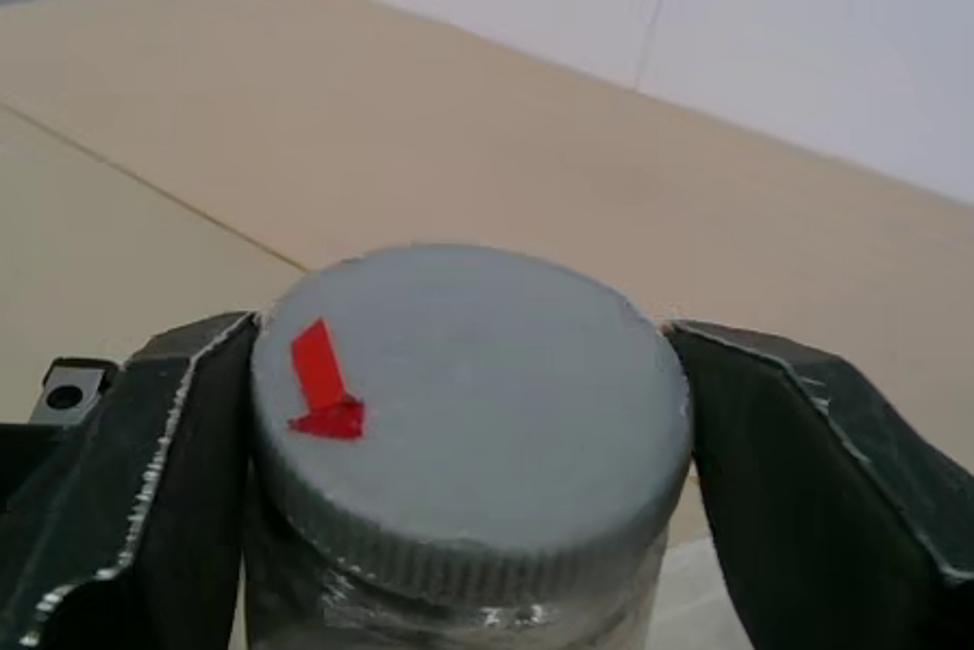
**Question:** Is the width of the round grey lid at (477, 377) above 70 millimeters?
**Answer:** no

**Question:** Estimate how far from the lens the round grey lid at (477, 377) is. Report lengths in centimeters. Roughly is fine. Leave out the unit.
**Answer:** 9

